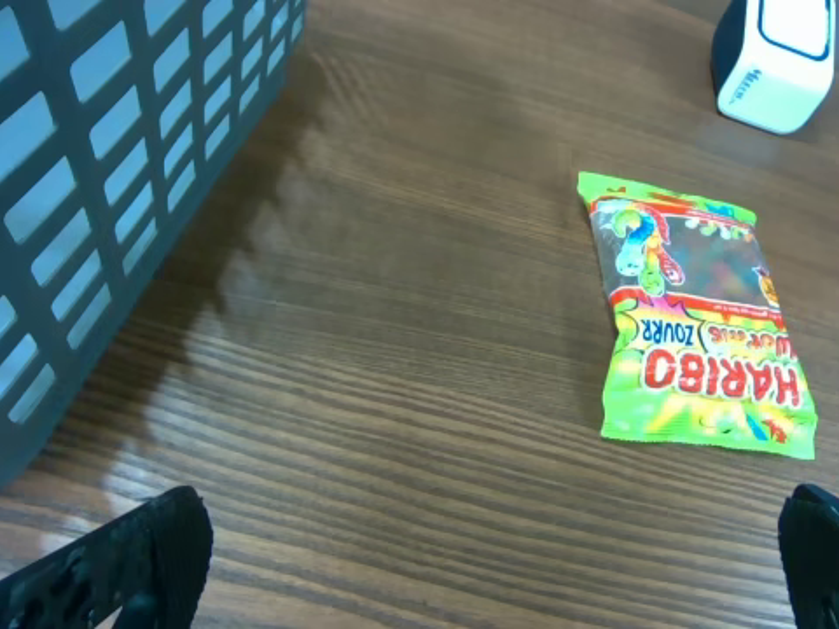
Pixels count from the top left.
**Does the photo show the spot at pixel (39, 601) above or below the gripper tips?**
below

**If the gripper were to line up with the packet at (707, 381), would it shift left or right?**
right

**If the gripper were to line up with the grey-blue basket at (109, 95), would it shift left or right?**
left

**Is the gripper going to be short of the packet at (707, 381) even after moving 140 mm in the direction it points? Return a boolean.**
true

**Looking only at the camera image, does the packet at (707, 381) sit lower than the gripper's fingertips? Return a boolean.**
false

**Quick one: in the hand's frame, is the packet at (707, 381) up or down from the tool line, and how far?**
down by 101 mm

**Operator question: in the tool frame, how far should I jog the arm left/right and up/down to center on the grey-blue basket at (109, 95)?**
left by 120 mm / up by 57 mm

